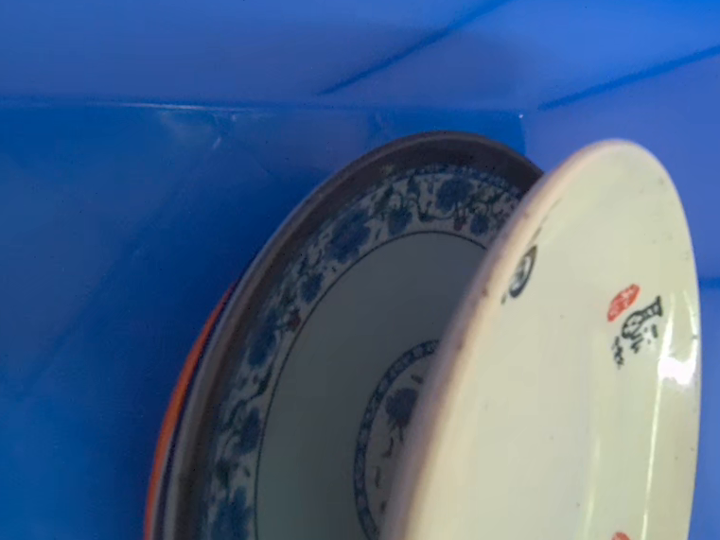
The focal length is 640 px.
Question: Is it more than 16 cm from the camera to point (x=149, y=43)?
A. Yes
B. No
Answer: B.

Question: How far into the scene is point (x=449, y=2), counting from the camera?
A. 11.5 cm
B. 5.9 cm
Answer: A.

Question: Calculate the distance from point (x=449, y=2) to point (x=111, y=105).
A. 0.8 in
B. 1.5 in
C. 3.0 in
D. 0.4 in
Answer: C.

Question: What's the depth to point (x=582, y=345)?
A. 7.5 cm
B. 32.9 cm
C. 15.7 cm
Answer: C.

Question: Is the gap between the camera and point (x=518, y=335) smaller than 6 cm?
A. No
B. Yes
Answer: A.

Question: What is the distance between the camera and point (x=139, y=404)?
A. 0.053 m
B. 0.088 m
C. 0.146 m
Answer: C.

